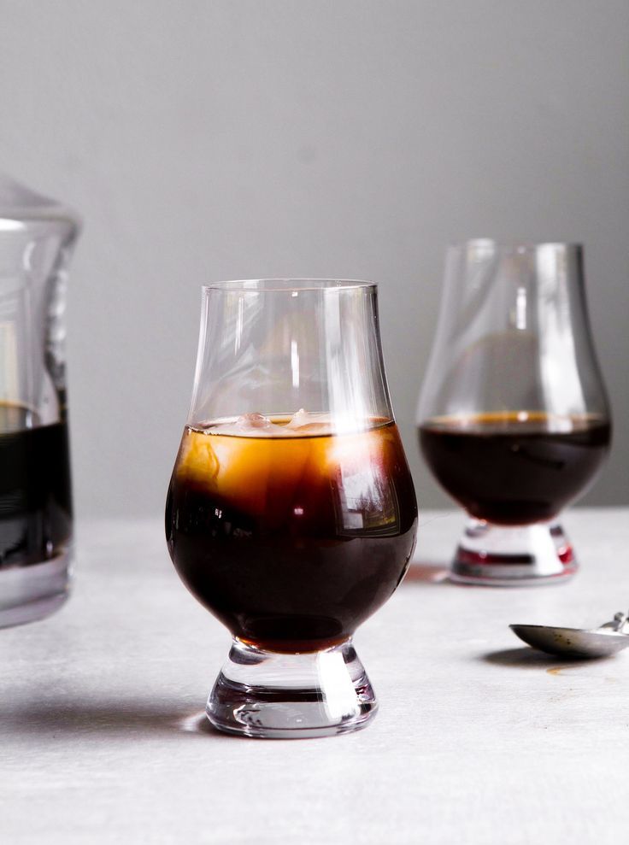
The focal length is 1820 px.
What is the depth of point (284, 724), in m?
0.46
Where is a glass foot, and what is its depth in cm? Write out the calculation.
Pixel: (291, 694)
Opposite edges: (209, 695), (372, 692)
Size in the image = √((372 − 209)² + (695 − 692)²) = 163 px
Actual size ≈ 4.1 cm
Depth = focal length × actual size / size in the image = 1820 × 4.1 / 163 = 45.8 cm
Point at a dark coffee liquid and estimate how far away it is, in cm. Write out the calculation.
Pixel: (292, 530)
Opposite edges: (166, 531), (414, 528)
Size in the image = √((414 − 166)² + (531 − 528)²) = 248 px
Actual size ≈ 6.2 cm
Depth = focal length × actual size / size in the image = 1820 × 6.2 / 248 = 45.5 cm
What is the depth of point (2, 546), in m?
0.56
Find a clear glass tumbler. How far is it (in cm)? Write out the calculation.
Pixel: (292, 498)
Opposite edges: (289, 279), (292, 734)
Size in the image = √((292 − 289)² + (734 − 279)²) = 455 px
Actual size ≈ 11.5 cm
Depth = focal length × actual size / size in the image = 1820 × 11.5 / 455 = 46.0 cm
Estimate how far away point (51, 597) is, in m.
0.59
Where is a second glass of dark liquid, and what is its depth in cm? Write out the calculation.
Pixel: (513, 407)
Opposite edges: (513, 245), (513, 583)
Size in the image = 583 − 245 = 338 px
Actual size ≈ 11.6 cm
Depth = focal length × actual size / size in the image = 1820 × 11.6 / 338 = 62.5 cm
